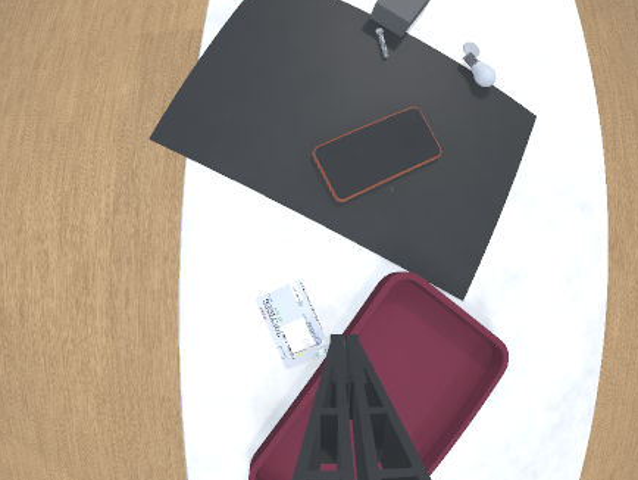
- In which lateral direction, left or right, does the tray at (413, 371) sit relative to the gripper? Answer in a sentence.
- To line up with the tray, the gripper must shift right.
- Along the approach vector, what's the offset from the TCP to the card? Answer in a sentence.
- The along-axis distance from the fingertips to the card works out to 0.231 m.
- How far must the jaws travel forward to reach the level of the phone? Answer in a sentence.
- Looking down the gripper's axis, the fingertips are behind the phone by 0.294 m.
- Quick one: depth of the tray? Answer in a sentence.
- The range from the camera to the tray is 0.447 m.
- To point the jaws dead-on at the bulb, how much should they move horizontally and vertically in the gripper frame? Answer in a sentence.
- In its own frame, the gripper should go toward the bulb by 0.187 m to the right and 0.186 m up.
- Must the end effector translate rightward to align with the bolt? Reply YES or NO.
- YES
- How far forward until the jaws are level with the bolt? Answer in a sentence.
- Projected onto the approach axis, the distance from the fingertips to the bolt comes to 0.345 m.
